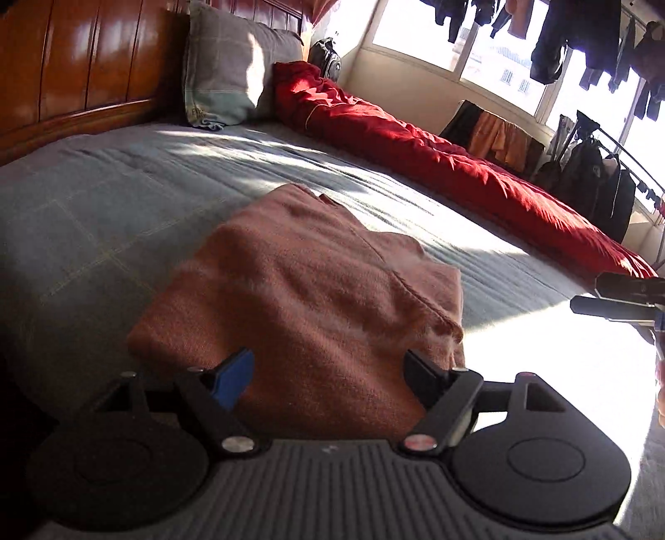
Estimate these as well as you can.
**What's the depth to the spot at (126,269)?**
It's about 23.4cm away.

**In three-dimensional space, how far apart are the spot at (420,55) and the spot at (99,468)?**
I get 276.4cm.

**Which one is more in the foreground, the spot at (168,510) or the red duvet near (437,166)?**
That's the spot at (168,510).

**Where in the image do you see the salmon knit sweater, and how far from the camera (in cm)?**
(316,299), 21.0cm

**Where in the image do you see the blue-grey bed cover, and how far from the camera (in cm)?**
(104,216), 27.8cm

